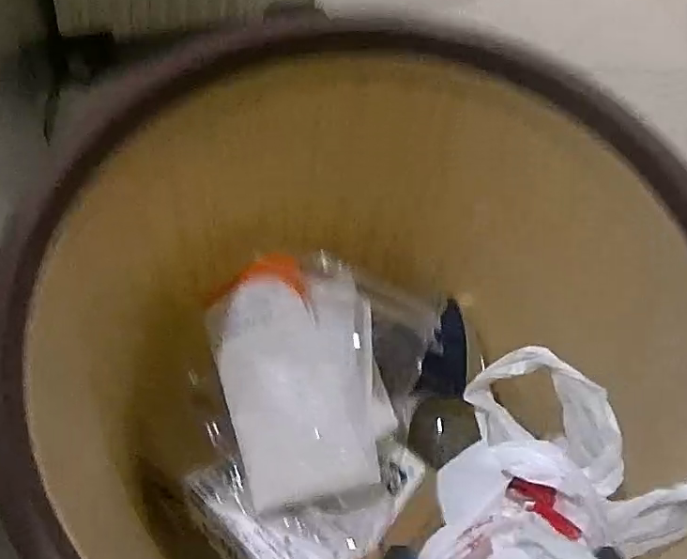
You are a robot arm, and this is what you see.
Q: Camera-to-point 618,244 range?
A: 27.0 centimetres
Q: Taking 30 centimetres as the threshold, is point 292,52 beyond it from the camera?
A: no
Q: Please estimate how far the round bin at 34,299 lies from point 19,81.
A: 51.4 centimetres
Q: Seen from the camera, which is farther off, the round bin at 34,299 or point 279,548?
A: point 279,548
